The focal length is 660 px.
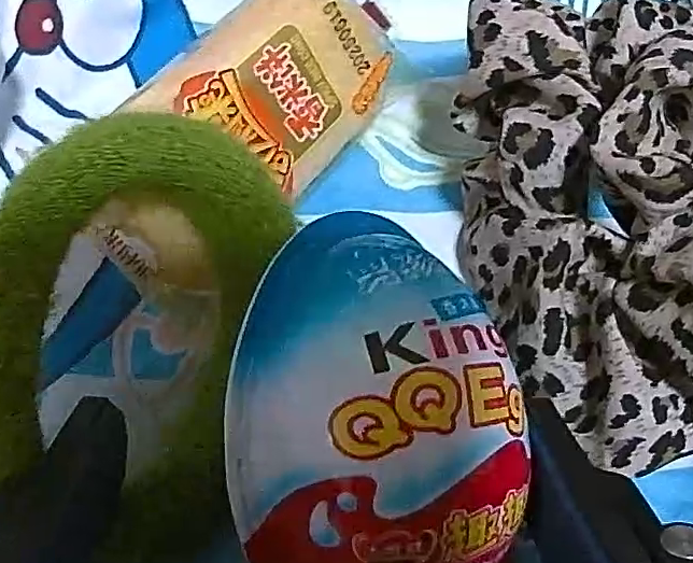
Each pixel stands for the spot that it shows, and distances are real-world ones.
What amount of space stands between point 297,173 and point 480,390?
7.7 centimetres

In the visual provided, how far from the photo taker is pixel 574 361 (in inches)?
4.90

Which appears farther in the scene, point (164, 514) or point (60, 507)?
point (164, 514)

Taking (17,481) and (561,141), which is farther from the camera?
(561,141)

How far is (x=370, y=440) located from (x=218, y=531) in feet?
0.16

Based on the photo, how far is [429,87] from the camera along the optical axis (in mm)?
181

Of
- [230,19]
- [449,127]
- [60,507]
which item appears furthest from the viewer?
[449,127]

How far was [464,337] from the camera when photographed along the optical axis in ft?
0.31

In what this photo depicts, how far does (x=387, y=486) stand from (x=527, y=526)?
3.0cm

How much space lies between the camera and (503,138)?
12.9 centimetres

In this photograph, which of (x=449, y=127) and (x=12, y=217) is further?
(x=449, y=127)

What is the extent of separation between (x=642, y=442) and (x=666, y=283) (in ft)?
0.10

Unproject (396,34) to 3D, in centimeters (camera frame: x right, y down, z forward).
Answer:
(1.6, -7.4, 19.1)

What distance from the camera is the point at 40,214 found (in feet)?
0.32

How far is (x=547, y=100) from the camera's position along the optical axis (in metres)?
0.13

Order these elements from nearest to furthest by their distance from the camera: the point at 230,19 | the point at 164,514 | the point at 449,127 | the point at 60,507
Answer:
the point at 60,507 < the point at 164,514 < the point at 230,19 < the point at 449,127

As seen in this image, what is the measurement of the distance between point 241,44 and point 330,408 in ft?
0.29

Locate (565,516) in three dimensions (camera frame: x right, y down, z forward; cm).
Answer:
(3.1, 3.3, 8.5)

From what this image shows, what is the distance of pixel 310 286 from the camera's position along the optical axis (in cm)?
9.7

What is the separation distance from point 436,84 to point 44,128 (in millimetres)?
112

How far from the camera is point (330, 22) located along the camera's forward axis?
14.9cm

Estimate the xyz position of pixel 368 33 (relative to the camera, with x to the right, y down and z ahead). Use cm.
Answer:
(0.6, -6.1, 15.6)

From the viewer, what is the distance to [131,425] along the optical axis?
131 mm
